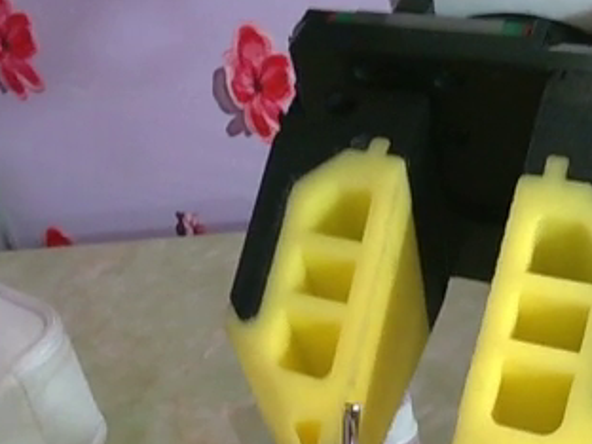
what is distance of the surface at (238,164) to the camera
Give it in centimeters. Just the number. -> 80.0
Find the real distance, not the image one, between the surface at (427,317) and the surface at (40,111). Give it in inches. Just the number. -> 29.4
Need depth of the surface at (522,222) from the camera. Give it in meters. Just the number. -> 0.118
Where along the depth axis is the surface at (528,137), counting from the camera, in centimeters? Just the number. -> 14.2
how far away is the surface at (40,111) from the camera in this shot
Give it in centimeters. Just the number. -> 83.0
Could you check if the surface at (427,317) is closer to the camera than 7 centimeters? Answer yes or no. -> no
